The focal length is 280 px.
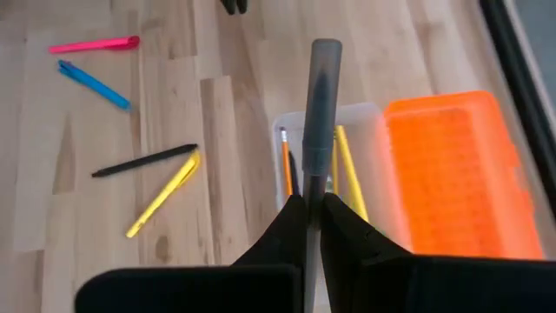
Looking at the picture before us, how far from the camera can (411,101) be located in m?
0.351

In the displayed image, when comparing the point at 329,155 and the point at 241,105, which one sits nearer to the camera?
the point at 329,155

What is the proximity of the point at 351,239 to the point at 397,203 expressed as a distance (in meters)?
0.267

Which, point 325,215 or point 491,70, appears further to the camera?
point 491,70

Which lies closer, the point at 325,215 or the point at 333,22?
the point at 325,215

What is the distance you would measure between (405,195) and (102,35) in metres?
0.485

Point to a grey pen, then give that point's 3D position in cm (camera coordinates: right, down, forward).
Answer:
[320,104], at (1.2, -1.7, 9.1)

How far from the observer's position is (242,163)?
0.365m

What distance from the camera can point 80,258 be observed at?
351 millimetres

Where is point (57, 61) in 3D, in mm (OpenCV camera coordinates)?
(-336, -142, 414)

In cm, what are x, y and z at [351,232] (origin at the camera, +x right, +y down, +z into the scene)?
(1.7, 1.9, 7.1)

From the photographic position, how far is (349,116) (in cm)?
35.2

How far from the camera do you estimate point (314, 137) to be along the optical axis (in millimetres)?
95

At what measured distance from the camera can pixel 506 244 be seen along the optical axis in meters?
0.317

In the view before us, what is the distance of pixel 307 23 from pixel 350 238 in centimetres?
39.7

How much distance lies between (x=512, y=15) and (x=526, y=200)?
0.820 feet

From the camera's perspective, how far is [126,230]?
0.355 metres

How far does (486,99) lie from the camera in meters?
0.332
